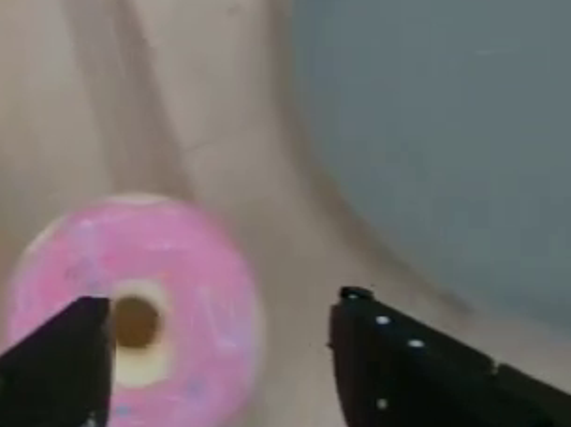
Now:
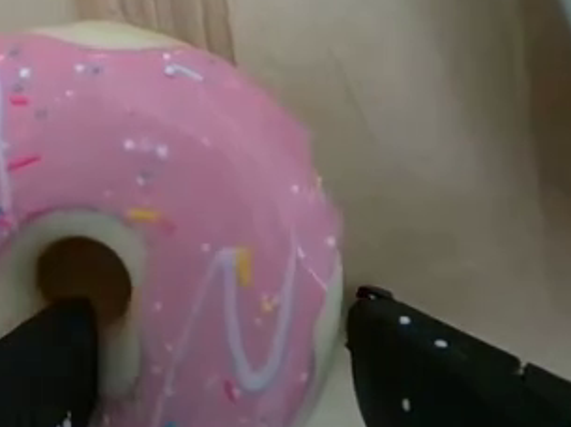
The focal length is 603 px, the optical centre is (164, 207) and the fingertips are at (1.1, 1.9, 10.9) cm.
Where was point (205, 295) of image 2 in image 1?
[195, 311]
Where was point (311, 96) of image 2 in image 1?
[233, 222]
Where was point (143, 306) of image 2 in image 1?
[166, 321]
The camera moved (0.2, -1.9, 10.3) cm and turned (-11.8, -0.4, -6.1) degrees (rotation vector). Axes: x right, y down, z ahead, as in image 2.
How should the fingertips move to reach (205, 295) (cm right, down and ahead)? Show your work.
Match in image 1: (195, 311)
Lens distortion: small
With the camera's turn undone = (195, 311) rotated by (11.8, 0.4, 6.1) degrees = (194, 189)
Parallax in y = 189 - 295 = -106 px
Pixels from centre = 189 - 207 = -18 px
Depth = (focal length * move down - pixels from centre * move ahead) / parallax = (603 * (-1.9) - (-18) * 10.3) / (-106) = (-1145.7 - (-185.4)) / (-106) = -960.3 / (-106) = 9.1 cm
Right of the camera = (x - centre x) * depth / focal length = (205 - 164) * 9.1 / 603 = 0.6 cm
Down from the camera = (y - centre y) * depth / focal length = (295 - 207) * 9.1 / 603 = 1.3 cm
Offset = (right, down, depth) - fingertips = (0.6, 1.3, 9.1) - (1.1, 1.9, 10.9) = (-0.5, -0.6, -1.8) cm
Would the fingertips close on that exact spot? maybe
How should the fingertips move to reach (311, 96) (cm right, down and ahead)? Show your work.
Match in image 1: (233, 222)
Lens distortion: small
With the camera's turn undone = (233, 222) rotated by (11.8, 0.4, 6.1) degrees = (243, 104)
Parallax in x = 243 - 311 = -68 px
Pixels from centre = 243 - 164 = 79 px
Depth = (focal length * move right - pixels from centre * move ahead) / parallax = (603 * 0.2 - 79 * 10.3) / (-68) = (120.6 - 813.7) / (-68) = -693.1 / (-68) = 10.2 cm
Right of the camera = (x - centre x) * depth / focal length = (311 - 164) * 10.2 / 603 = 2.5 cm
Down from the camera = (y - centre y) * depth / focal length = (96 - 207) * 10.2 / 603 = -1.9 cm
Offset = (right, down, depth) - fingertips = (2.5, -1.9, 10.2) - (1.1, 1.9, 10.9) = (1.4, -3.8, -0.7) cm
Would the fingertips close on that exact spot? no
